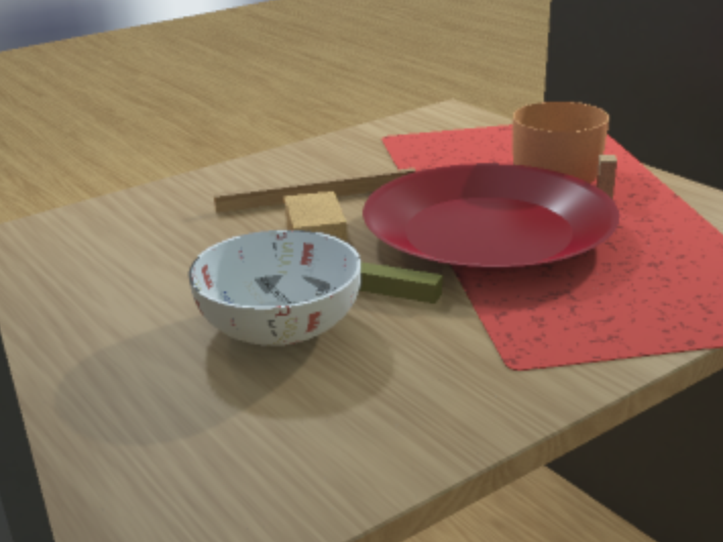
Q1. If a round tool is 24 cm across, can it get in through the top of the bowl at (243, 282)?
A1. No.

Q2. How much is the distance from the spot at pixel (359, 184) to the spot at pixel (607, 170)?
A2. 29 cm.

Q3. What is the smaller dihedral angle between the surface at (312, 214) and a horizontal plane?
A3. 1°.

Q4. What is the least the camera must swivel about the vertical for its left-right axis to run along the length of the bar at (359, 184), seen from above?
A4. 15°.

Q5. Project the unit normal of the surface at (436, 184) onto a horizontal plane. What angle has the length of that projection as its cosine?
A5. 60°.

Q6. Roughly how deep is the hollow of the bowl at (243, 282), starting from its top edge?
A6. 6 cm.

